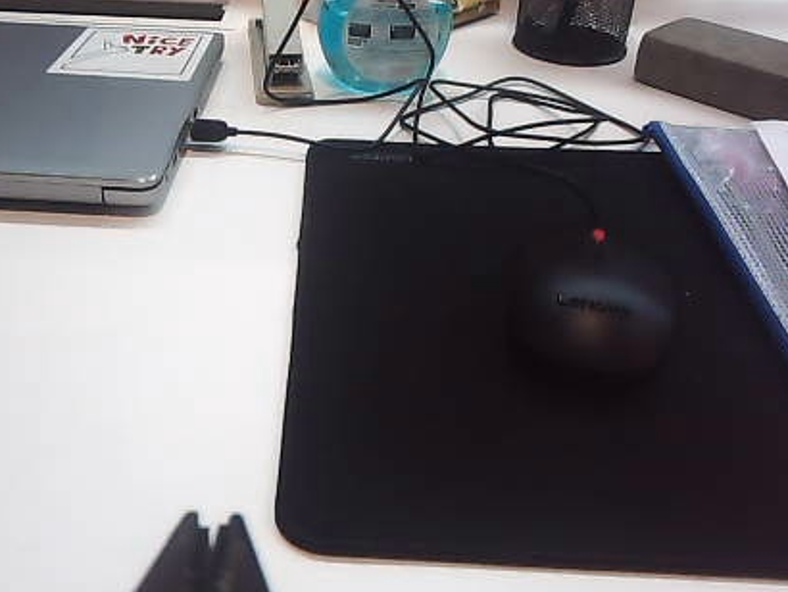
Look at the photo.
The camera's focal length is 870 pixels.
Question: How wide do my fingers need to spread to hold the mouse?
Answer: About 0.061 metres

Question: Which one is farther, camera-wise: the mouse or the blue sanitizer bottle?
Answer: The blue sanitizer bottle

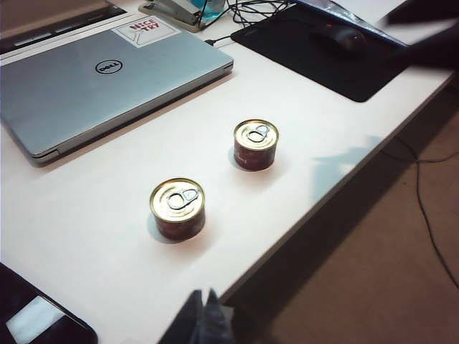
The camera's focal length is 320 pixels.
Question: Which one is farther, camera-wise: the silver laptop or the phone?
Answer: The silver laptop

